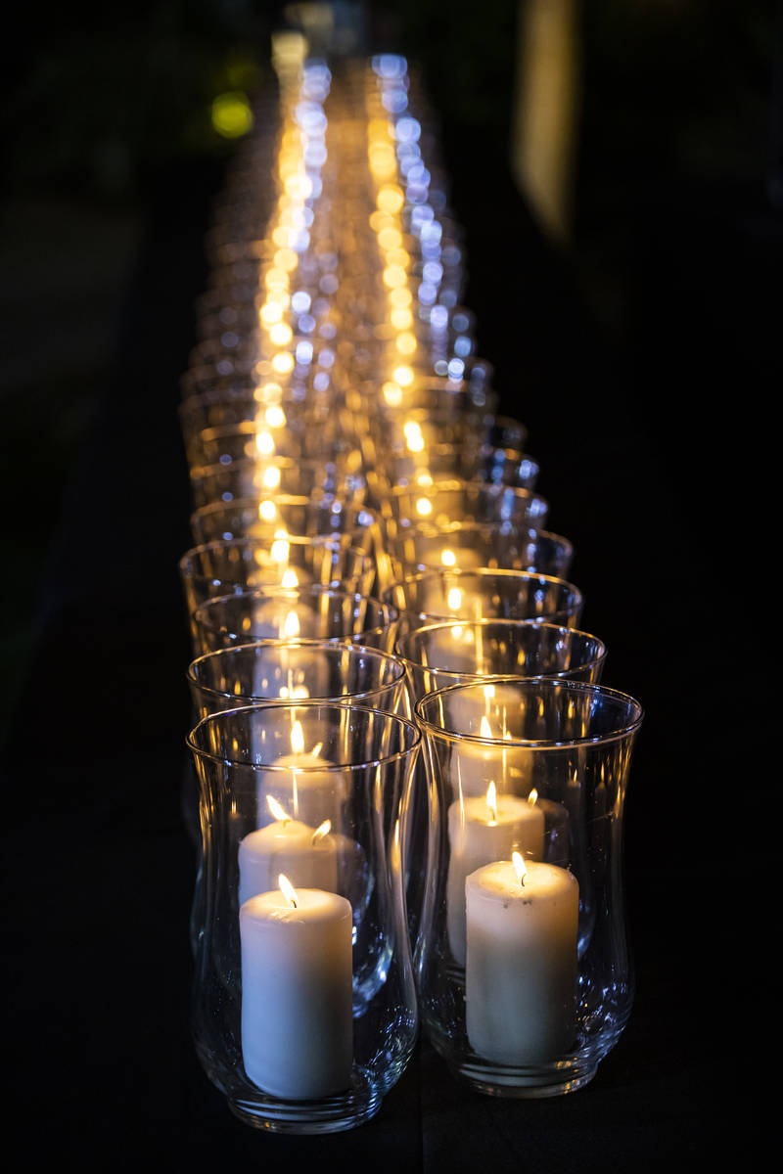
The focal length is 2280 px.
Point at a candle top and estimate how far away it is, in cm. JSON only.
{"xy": [298, 912], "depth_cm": 111.6}
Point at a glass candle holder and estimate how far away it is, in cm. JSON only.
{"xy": [304, 912], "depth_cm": 111.6}
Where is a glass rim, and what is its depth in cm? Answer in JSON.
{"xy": [526, 686], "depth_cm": 119.3}
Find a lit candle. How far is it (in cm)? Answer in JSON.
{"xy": [522, 962], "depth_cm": 114.1}
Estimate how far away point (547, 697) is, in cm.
119.5
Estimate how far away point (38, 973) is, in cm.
131.3
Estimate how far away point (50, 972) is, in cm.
131.4
